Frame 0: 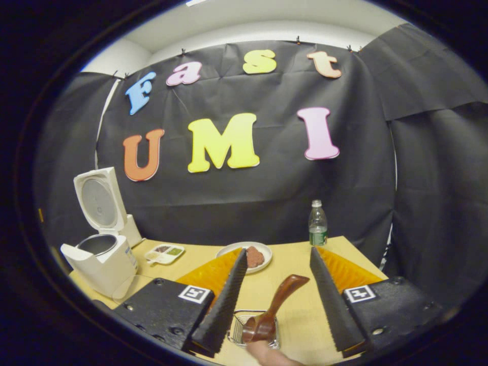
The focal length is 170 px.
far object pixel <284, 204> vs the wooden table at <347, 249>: Pixel <284, 204>.
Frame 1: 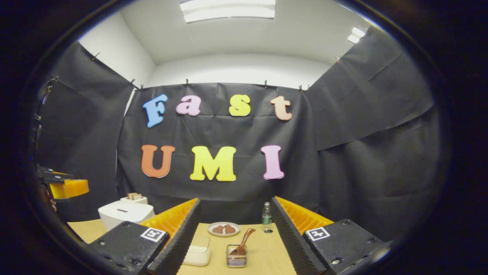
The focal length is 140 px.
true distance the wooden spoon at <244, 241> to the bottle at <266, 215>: 345mm.
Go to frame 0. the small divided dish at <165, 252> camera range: 584mm.
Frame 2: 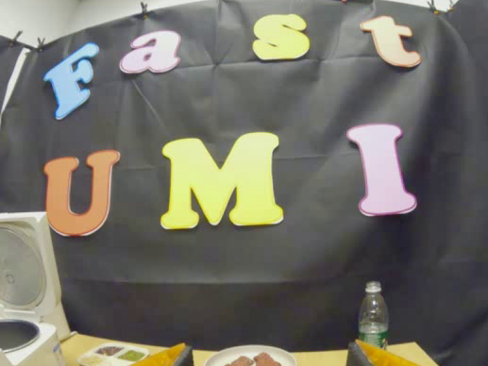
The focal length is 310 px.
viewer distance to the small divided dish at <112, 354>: 594mm.
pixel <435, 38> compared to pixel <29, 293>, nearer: Pixel <29, 293>.
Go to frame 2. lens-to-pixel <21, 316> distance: 434mm.
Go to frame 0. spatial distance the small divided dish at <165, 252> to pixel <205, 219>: 276mm.
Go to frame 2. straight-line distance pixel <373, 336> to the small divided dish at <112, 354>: 628mm.
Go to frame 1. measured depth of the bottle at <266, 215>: 676mm.
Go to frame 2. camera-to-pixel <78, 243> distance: 856mm.
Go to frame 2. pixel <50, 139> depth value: 972mm.
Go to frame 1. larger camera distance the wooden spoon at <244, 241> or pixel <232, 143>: Pixel <232, 143>.
